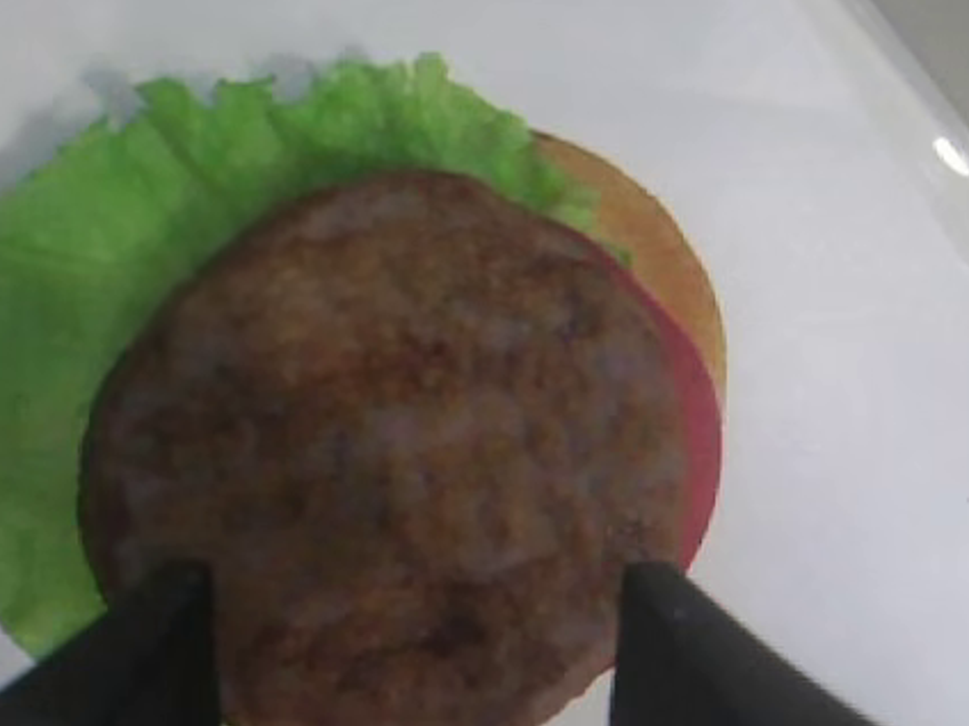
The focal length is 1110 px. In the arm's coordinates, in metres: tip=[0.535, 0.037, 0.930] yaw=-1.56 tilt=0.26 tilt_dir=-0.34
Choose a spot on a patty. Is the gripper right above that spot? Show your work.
Patty: at (401, 412)
Going straight down, the gripper lands at: (392, 553)
Error right in the picture: about 0.001 m
Error up in the picture: about 0.021 m
Picture right, in the arm's axes = (cos(yaw), sin(yaw)) = (cos(-1.56), sin(-1.56)) = (0.011, -1.000)
Picture up, in the arm's axes = (-sin(yaw), cos(yaw)) = (1.000, 0.011)
Move = error right * picture right + error up * picture up = 0.001 * (0.011, -1.000) + 0.021 * (1.000, 0.011) = (0.021, -0.001) m
New position = tip + move = (0.535, 0.037) + (0.021, -0.001) = (0.556, 0.036) m
Length of the move = sqrt(0.021^2 + (-0.001)^2) = 0.021 m
Lined up (within 0.02 m)? 0.021 >= 0.02, so no
